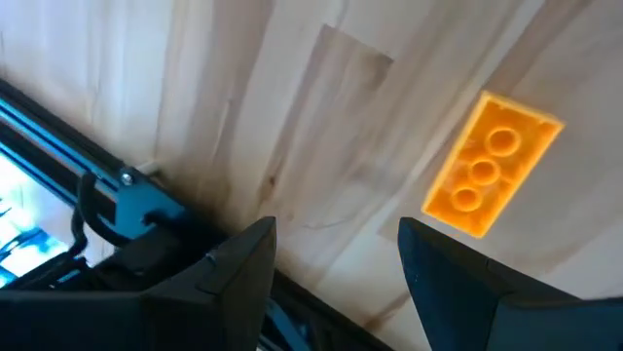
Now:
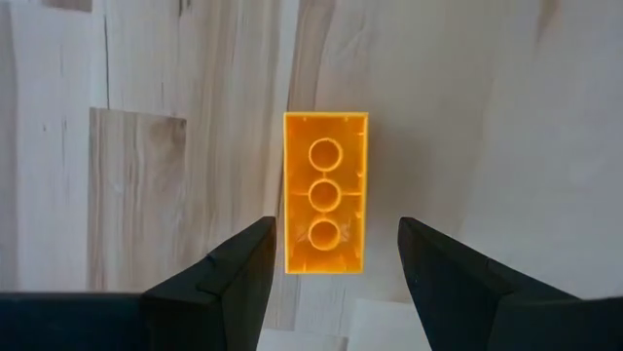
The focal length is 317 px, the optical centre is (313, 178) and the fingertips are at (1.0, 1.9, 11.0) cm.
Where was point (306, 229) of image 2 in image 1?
[453, 188]
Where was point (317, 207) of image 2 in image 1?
[473, 178]
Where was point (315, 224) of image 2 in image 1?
[463, 189]
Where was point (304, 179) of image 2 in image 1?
[473, 153]
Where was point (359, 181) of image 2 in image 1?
[518, 173]
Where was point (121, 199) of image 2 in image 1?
[319, 101]
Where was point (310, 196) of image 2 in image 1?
[471, 167]
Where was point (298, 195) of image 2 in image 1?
[461, 163]
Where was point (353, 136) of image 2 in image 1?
[537, 137]
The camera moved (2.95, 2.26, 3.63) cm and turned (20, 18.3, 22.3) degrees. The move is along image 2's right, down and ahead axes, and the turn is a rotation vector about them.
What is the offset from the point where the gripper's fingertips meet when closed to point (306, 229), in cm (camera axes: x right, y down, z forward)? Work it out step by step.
Same point in image 1: (453, 188)
Lens distortion: small
Without the rotation = (453, 188) rotated by (-20, -18.3, -22.3) degrees = (364, 262)
Disparity in x = 364 - 306 = 58 px
Pixels from centre = 364 - 313 = 51 px
Depth = (focal length * move right - pixels from centre * move ahead) / disparity = (317 * 2.95 - 51 * 3.63) / 58 = (935.15 - 185.13) / 58 = 750.02 / 58 = 12.9 cm
Right of the camera = (x - centre x) * depth / focal length = (306 - 313) * 12.9 / 317 = -0.3 cm
Down from the camera = (y - centre y) * depth / focal length = (229 - 178) * 12.9 / 317 = 2.1 cm
Offset = (right, down, depth) - fingertips = (-0.3, 2.1, 12.9) - (1.0, 1.9, 11.0) = (-1.3, 0.2, 1.9) cm
Between the fingers? no
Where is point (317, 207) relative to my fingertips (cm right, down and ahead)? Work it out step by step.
Same point in image 1: (473, 178)
Lens distortion: small
Without the rotation = (473, 178) rotated by (-20, -18.3, -22.3) degrees = (375, 246)
Disparity in x = 375 - 317 = 58 px
Pixels from centre = 375 - 313 = 62 px
Depth = (focal length * move right - pixels from centre * move ahead) / disparity = (317 * 2.95 - 62 * 3.63) / 58 = (935.15 - 225.06) / 58 = 710.09 / 58 = 12.2 cm
Right of the camera = (x - centre x) * depth / focal length = (317 - 313) * 12.2 / 317 = 0.2 cm
Down from the camera = (y - centre y) * depth / focal length = (207 - 178) * 12.2 / 317 = 1.1 cm
Offset = (right, down, depth) - fingertips = (0.2, 1.1, 12.2) - (1.0, 1.9, 11.0) = (-0.8, -0.8, 1.2) cm
Between the fingers? maybe
